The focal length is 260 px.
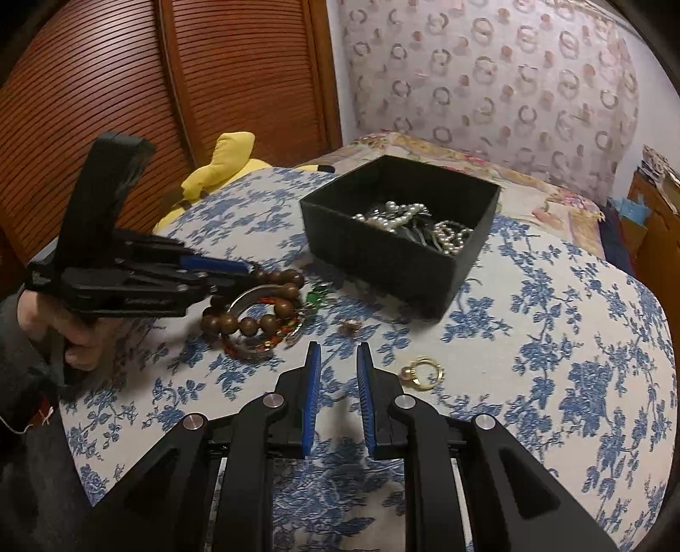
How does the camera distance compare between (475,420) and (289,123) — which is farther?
(289,123)

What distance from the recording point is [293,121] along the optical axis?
3.290 feet

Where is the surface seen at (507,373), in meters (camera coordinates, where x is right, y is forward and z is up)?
(0.108, 0.136, -0.055)

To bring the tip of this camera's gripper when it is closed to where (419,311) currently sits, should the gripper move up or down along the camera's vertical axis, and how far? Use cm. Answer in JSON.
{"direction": "up", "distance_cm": 1.9}

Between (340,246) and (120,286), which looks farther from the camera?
(340,246)

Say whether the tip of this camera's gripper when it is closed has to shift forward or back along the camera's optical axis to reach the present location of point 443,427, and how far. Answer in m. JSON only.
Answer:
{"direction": "back", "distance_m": 0.064}

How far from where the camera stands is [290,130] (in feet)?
3.33

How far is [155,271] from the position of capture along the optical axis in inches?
5.30

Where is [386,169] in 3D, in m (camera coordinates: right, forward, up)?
(0.051, 0.255, 0.125)

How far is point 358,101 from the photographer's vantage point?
5.940ft

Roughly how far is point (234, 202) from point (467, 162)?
1152 millimetres

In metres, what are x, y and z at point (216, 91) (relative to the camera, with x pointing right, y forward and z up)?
(-0.424, 0.648, 0.677)

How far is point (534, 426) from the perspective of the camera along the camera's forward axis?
0.11 metres

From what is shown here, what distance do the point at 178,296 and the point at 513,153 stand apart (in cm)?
210.1

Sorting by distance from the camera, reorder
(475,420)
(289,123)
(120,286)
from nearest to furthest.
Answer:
(475,420)
(120,286)
(289,123)

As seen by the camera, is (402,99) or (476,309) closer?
(476,309)

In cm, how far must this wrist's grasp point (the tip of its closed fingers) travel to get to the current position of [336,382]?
3.1

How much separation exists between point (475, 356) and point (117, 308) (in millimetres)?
216

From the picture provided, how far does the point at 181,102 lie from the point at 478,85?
179.9 centimetres

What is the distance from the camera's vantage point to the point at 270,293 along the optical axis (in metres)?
0.19

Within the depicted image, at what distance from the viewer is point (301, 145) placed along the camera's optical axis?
1110 mm

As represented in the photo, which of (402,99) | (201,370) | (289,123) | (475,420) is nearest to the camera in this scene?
(475,420)

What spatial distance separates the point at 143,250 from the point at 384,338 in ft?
0.64

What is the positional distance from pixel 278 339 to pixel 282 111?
1116mm

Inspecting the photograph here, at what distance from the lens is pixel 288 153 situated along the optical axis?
1.07 m

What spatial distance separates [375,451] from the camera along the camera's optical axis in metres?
0.07

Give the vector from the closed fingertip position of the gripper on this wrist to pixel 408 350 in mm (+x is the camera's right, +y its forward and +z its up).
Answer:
(43, 31, -4)
